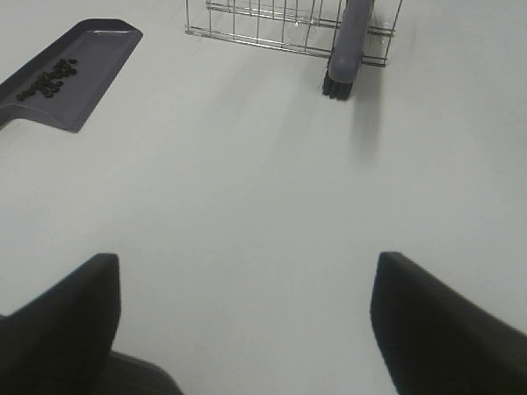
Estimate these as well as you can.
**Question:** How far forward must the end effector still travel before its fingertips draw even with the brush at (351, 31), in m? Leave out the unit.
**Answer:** 0.388

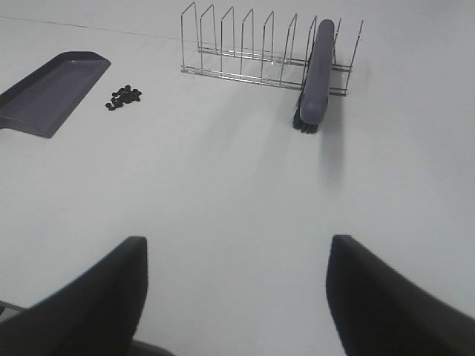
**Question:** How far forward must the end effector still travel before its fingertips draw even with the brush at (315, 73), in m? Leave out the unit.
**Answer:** 0.382

